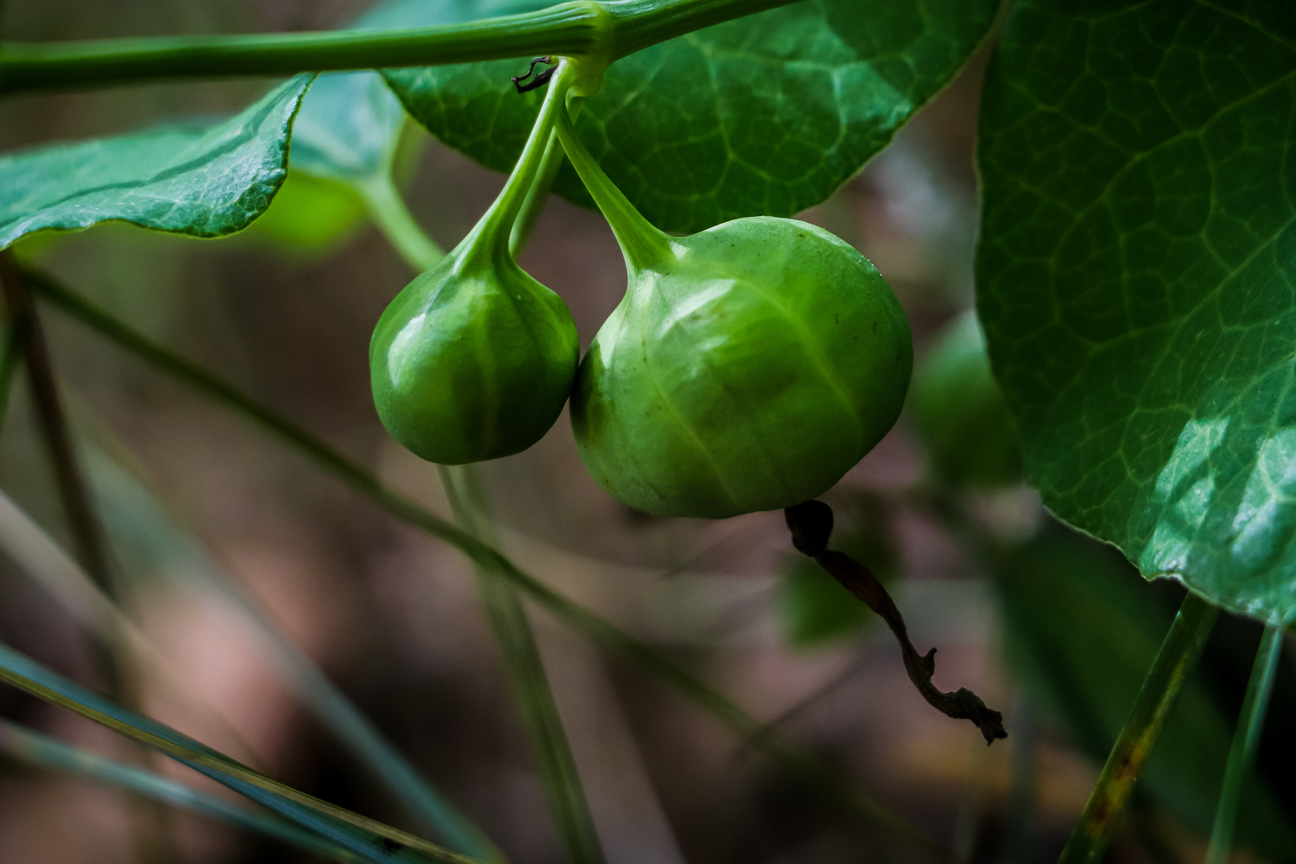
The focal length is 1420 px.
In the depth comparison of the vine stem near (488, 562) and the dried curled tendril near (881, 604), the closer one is the dried curled tendril.
